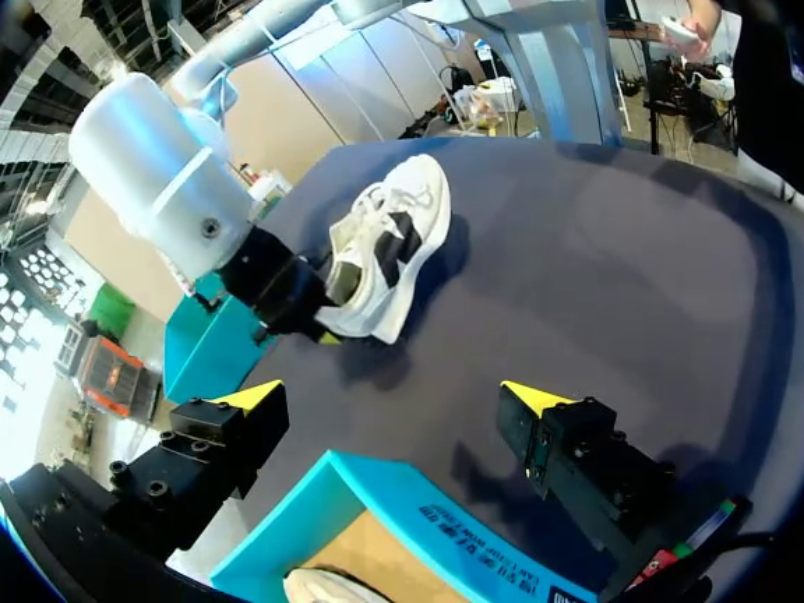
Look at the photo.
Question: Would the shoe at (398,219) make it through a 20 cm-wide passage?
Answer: Yes

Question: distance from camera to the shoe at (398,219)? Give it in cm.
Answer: Roughly 37.3 cm

